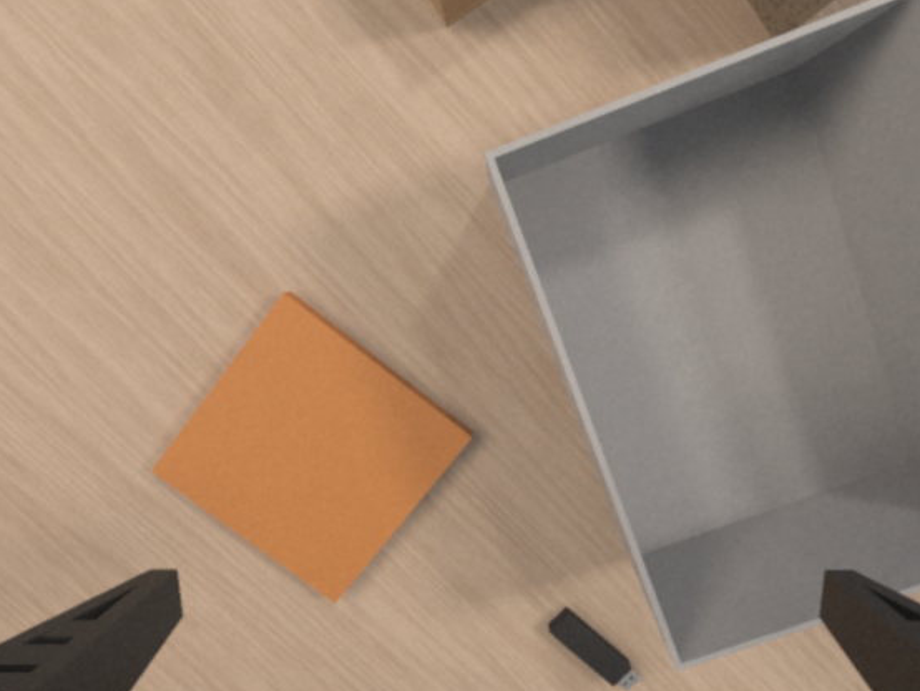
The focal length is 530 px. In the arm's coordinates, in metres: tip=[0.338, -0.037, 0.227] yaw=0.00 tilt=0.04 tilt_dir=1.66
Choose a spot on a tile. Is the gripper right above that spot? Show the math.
Tile: at (311, 447)
Going straight down, the gripper lands at: (501, 381)
Error right in the image ~ -0.073 m
Error up in the image ~ -0.024 m
Image right, in the arm's axes = (cos(yaw), sin(yaw)) = (cos(0.00), sin(0.00)) = (1.000, 0.000)
Image up, in the arm's axes = (-sin(yaw), cos(yaw)) = (0.000, 1.000)
Move = error right * image right + error up * image up = -0.073 * (1.000, 0.000) + (-0.024) * (0.000, 1.000) = (-0.073, -0.024) m
Goal = tip + move = (0.338, -0.037) + (-0.073, -0.024) = (0.265, -0.061) m
Distance to move = sqrt((-0.073)**2 + (-0.024)**2) = 0.077 m
Lined up (within 0.02 m)? 0.077 >= 0.02, so no
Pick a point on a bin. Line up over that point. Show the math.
Bin: at (782, 324)
Going straight down, the gripper lands at: (501, 381)
Error right in the image ~ 0.106 m
Error up in the image ~ 0.022 m
Image right, in the arm's axes = (cos(yaw), sin(yaw)) = (cos(0.00), sin(0.00)) = (1.000, 0.000)
Image up, in the arm's axes = (-sin(yaw), cos(yaw)) = (0.000, 1.000)
Move = error right * image right + error up * image up = 0.106 * (1.000, 0.000) + 0.022 * (0.000, 1.000) = (0.106, 0.022) m
Goal = tip + move = (0.338, -0.037) + (0.106, 0.022) = (0.444, -0.015) m
Distance to move = sqrt(0.106**2 + 0.022**2) = 0.108 m
Lined up before moving (within 0.02 m)? 0.108 >= 0.02, so no
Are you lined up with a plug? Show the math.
Plug: at (593, 648)
Going straight down, the gripper lands at: (501, 381)
Error right in the image ~ 0.037 m
Error up in the image ~ -0.110 m
Image right, in the arm's axes = (cos(yaw), sin(yaw)) = (cos(0.00), sin(0.00)) = (1.000, 0.000)
Image up, in the arm's axes = (-sin(yaw), cos(yaw)) = (0.000, 1.000)
Move = error right * image right + error up * image up = 0.037 * (1.000, 0.000) + (-0.110) * (0.000, 1.000) = (0.037, -0.110) m
Goal = tip + move = (0.338, -0.037) + (0.037, -0.110) = (0.375, -0.147) m
Distance to move = sqrt(0.037**2 + (-0.110)**2) = 0.116 m
Lined up (within 0.02 m)? 0.116 >= 0.02, so no
